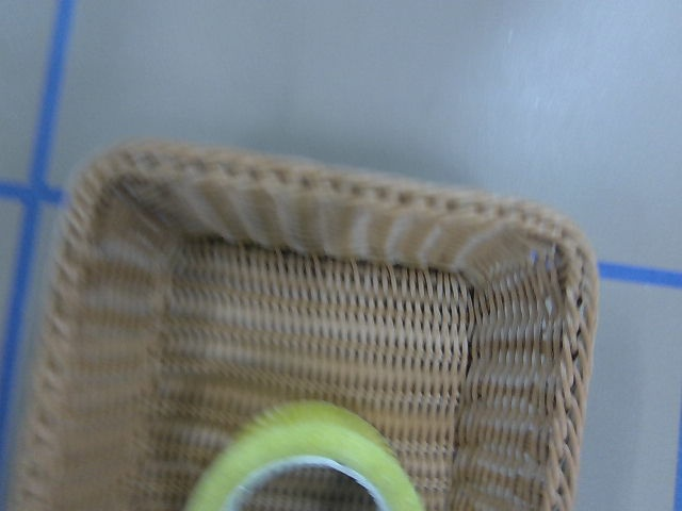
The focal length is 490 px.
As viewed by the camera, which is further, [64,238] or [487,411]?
[487,411]

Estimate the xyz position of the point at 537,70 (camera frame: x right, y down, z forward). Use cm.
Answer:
(12.2, -11.7, 30.8)

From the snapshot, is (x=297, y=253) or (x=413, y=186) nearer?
(x=413, y=186)

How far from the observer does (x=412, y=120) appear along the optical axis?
303mm

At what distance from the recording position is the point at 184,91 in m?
0.297

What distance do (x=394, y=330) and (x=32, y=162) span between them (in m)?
0.235

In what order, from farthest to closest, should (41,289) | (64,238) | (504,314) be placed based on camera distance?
(41,289)
(504,314)
(64,238)

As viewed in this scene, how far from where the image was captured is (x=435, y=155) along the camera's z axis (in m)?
0.302

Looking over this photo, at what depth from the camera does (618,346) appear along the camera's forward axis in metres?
0.300

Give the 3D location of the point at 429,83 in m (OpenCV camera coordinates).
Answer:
(0.055, -0.107, 0.305)

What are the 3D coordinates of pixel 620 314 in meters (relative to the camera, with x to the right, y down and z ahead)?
(0.171, 0.035, 0.302)

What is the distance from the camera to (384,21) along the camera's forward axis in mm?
305

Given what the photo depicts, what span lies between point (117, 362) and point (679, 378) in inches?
12.79

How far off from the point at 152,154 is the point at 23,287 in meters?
0.131

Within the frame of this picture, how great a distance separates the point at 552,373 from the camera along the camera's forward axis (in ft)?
0.766

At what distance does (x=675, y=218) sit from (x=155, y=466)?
34.3 centimetres

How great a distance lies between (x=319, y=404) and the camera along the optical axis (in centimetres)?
27.3

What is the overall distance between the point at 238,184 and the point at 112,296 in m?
0.085

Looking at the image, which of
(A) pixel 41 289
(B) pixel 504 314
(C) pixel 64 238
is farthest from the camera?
(A) pixel 41 289

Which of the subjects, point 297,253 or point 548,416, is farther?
point 297,253

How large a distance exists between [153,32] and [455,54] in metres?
0.184

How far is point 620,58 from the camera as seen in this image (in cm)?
31.1

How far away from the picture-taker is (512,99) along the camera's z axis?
0.306 meters
